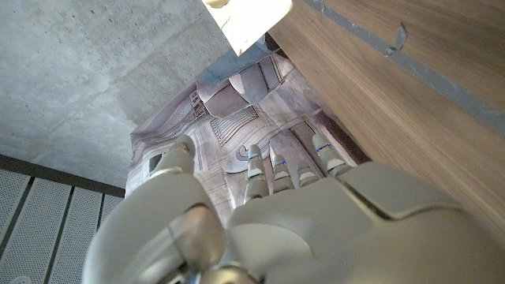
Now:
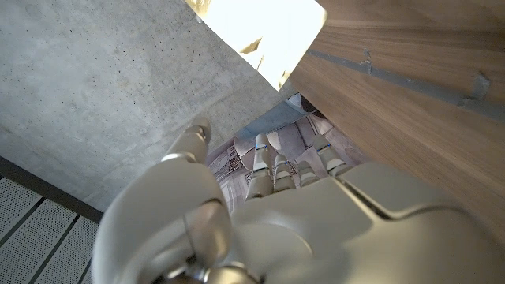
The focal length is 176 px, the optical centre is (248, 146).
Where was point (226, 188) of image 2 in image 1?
[192, 135]
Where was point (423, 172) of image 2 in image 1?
[358, 112]
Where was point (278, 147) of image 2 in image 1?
[242, 91]
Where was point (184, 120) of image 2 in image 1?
[133, 62]
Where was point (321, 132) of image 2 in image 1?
[283, 73]
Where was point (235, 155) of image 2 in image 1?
[199, 101]
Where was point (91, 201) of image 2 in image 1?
[43, 162]
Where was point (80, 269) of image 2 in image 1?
[55, 225]
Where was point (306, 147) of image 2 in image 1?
[269, 89]
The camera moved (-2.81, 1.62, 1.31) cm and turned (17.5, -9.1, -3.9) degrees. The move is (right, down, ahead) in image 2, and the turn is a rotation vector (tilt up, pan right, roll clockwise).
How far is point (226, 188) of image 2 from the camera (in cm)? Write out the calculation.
In image 1: (192, 135)
Lens distortion: small
Corrected for the turn = (192, 135) rotated by (-17.5, 9.1, 3.9) degrees = (220, 186)
Parallax in x = 220 - 226 = -6 px, too small to triangulate
Depth by eye ≈ 76.4 cm
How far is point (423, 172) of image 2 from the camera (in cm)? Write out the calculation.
In image 1: (358, 112)
Lens distortion: small
Corrected for the turn = (358, 112) rotated by (-17.5, 9.1, 3.9) degrees = (401, 175)
Parallax in x = 401 - 423 = -22 px
Pixels from centre = 401 - 248 = 153 px
Depth = (focal length * move right - pixels from centre * move ahead) / parallax = (176 * (-2.81) - 153 * 1.31) / (-22) = (-494.56 - 200.43) / (-22) = -694.99 / (-22) = 31.6 cm
